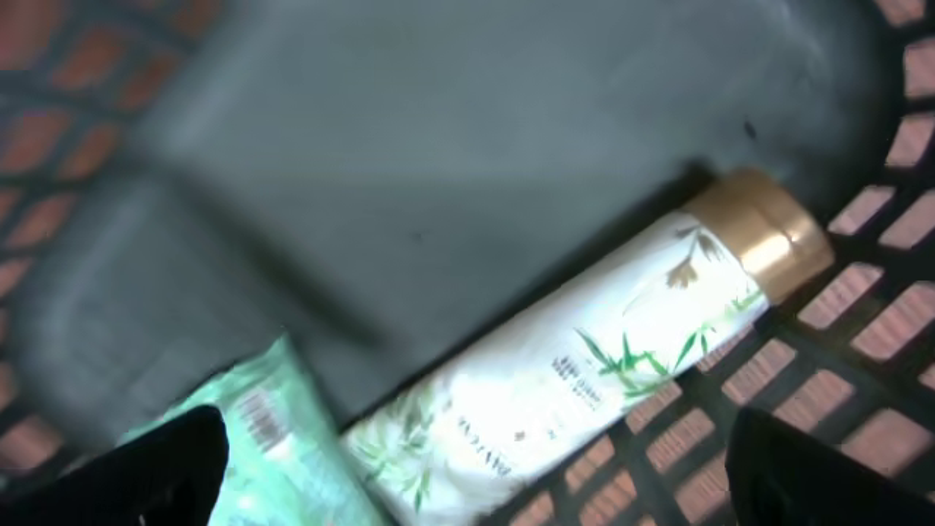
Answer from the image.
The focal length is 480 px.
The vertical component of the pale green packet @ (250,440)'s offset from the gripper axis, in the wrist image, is 89 millimeters down.
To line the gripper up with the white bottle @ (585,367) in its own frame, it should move 45 millimeters to the right and 44 millimeters down.
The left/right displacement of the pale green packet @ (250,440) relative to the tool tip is 96 millimeters to the left.
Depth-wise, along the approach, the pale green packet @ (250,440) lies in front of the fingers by 82 millimeters.
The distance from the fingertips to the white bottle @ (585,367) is 98 millimeters.
